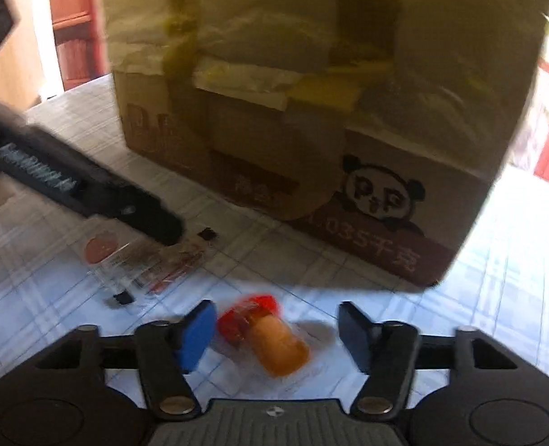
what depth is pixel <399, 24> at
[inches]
I'd estimate 4.4 inches.
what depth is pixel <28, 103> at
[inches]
I'd estimate 36.7 inches.
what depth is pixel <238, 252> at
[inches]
I'd estimate 8.0 inches.
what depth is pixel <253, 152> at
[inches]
I'd estimate 7.8 inches.
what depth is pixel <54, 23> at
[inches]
I'd estimate 23.6 inches.
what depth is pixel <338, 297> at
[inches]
I'd estimate 7.1 inches.
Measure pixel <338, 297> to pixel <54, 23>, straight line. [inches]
Estimated: 35.6 inches.
